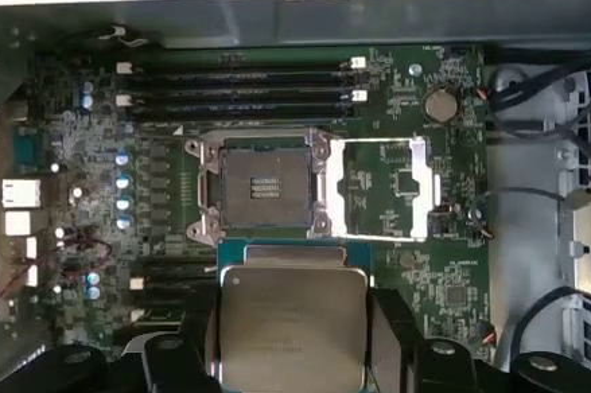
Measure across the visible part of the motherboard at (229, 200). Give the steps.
Actual size: about 27.0 cm
Edge pixels: (58, 200), (473, 200)
Size in the image = 473 - 58 = 415 px
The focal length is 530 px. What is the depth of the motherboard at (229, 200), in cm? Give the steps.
Distance from the camera = focal length * actual size / size in the image = 530 * 27.0 / 415 = 34.5 cm
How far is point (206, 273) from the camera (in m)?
0.344
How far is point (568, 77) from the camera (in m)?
0.353
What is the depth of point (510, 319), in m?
0.354
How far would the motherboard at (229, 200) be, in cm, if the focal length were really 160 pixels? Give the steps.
Distance from the camera = focal length * actual size / size in the image = 160 * 27.0 / 415 = 10.4 cm
